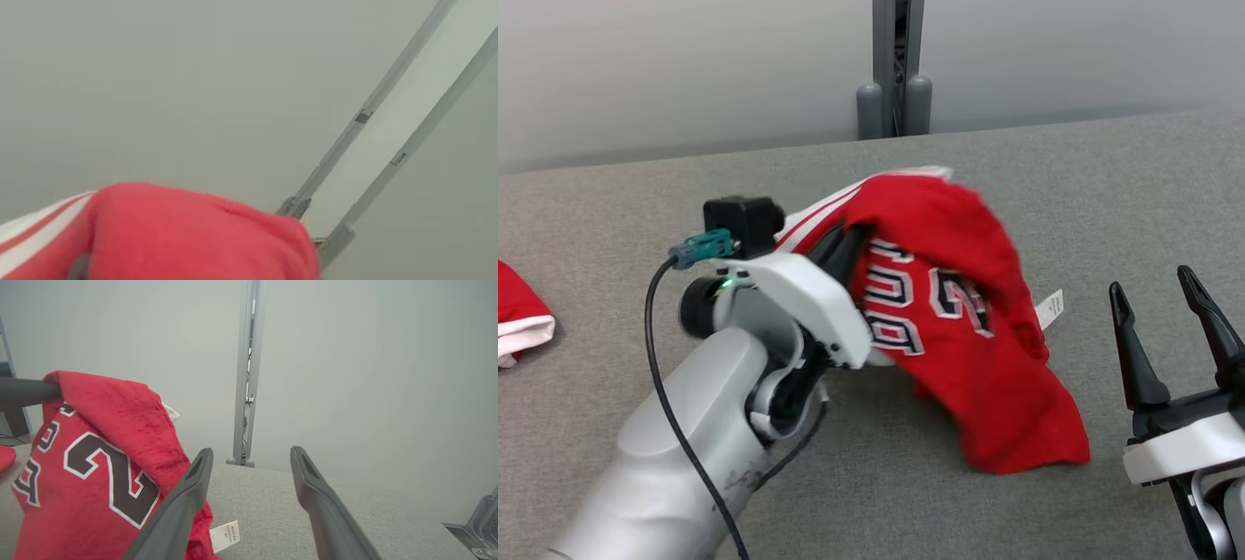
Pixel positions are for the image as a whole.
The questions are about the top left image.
Input: Could you estimate how far the spot at x=395, y=231 is from the camera? (in m) Answer in JSON.
Output: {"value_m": 1.164}
Input: Could you estimate how far the spot at x=8, y=169 is from the camera? (in m) Answer in JSON.
Output: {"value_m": 0.658}
Input: Could you estimate how far the spot at x=26, y=112 is from the camera? (in m) Answer in JSON.
Output: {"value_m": 0.624}
Input: Could you estimate how far the spot at x=462, y=194 is from the camera? (in m) Answer in JSON.
Output: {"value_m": 1.083}
Input: Could you estimate how far the spot at x=294, y=175 is from the camera? (in m) Answer in JSON.
Output: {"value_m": 1.219}
Input: Could you estimate how far the spot at x=343, y=32 is from the camera? (in m) Answer in JSON.
Output: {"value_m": 0.986}
